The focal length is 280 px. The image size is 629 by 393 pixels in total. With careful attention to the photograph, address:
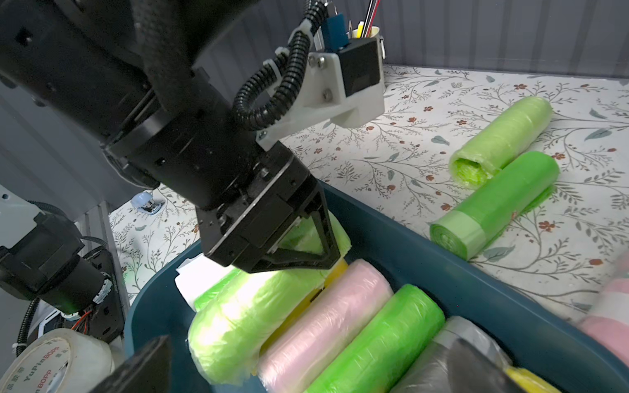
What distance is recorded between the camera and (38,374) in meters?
0.30

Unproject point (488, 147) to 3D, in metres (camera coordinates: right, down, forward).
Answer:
(0.201, -0.053, 0.324)

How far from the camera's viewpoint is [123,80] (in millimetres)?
109

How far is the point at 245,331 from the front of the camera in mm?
193

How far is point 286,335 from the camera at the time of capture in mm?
231

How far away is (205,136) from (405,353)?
0.20 meters

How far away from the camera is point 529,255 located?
27.3cm

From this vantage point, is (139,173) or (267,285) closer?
(139,173)

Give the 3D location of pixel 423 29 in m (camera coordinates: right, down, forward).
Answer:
(0.244, -0.349, 0.625)

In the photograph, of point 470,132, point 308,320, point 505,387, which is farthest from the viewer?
point 470,132

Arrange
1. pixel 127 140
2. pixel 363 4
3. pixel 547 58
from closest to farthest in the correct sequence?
pixel 127 140, pixel 547 58, pixel 363 4

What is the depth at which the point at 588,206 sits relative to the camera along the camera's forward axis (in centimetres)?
29.0

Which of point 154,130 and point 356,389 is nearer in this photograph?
point 154,130

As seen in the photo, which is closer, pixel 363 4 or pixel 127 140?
pixel 127 140

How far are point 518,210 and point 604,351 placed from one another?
0.16m

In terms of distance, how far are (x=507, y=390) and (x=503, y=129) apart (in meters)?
0.34

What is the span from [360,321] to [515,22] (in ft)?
1.84

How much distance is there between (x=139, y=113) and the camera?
0.12 meters

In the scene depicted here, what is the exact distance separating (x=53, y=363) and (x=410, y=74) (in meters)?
0.74

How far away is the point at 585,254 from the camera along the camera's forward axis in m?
0.26

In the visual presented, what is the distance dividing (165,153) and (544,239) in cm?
34.0

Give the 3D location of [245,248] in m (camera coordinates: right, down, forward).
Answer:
(-0.035, 0.024, 0.139)

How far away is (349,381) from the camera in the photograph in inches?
7.93
